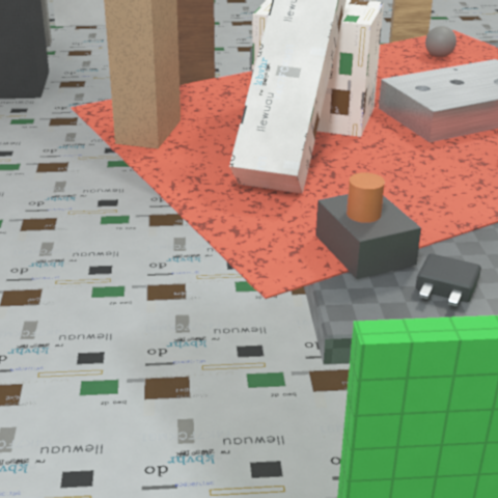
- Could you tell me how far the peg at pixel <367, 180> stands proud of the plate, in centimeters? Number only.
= 3.1
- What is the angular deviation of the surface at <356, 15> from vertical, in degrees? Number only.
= 90
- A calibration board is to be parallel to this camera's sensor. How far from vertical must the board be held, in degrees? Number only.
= 32
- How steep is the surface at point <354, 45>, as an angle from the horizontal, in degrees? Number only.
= 90
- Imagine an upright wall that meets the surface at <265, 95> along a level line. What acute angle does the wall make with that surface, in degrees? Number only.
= 50
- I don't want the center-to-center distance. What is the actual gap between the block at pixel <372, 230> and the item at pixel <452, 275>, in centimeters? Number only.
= 0.7
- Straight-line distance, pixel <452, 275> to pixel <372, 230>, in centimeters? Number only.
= 7.0
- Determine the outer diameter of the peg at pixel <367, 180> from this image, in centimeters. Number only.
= 2.8
